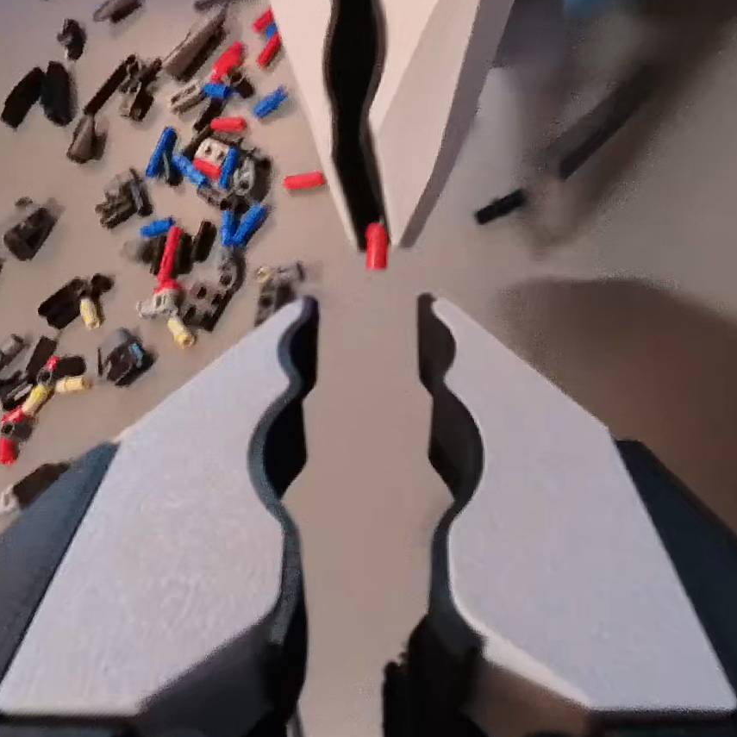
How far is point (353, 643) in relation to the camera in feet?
0.612

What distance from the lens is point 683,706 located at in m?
0.062

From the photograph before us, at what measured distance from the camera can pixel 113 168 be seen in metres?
0.302

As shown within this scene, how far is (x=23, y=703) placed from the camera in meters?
0.063

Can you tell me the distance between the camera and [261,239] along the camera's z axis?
0.253m

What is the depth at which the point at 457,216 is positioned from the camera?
0.223 m

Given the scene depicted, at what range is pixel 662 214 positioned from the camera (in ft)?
0.643

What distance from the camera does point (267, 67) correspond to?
28.5 centimetres

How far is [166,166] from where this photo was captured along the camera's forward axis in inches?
11.05

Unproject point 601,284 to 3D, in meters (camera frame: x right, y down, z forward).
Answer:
(0.065, -0.024, 0.196)
